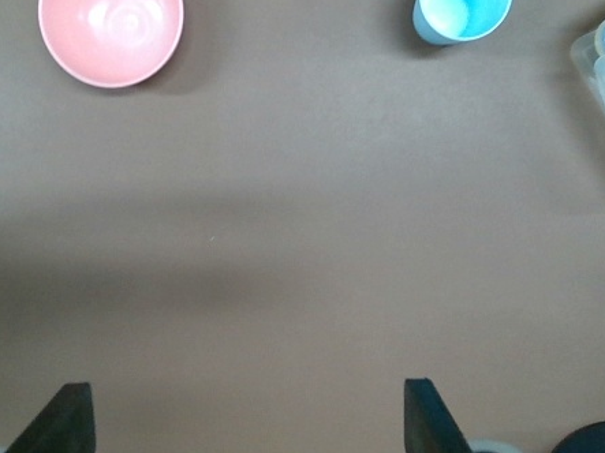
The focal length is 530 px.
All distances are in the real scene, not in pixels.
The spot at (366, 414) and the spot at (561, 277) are 25 cm apart.
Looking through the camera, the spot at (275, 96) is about 52 cm away.
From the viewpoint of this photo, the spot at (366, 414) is 58 cm away.
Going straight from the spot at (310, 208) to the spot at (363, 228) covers 6 cm.
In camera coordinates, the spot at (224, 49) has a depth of 51 cm.
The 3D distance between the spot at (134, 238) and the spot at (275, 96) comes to 21 cm.
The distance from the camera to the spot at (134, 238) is 55 cm.
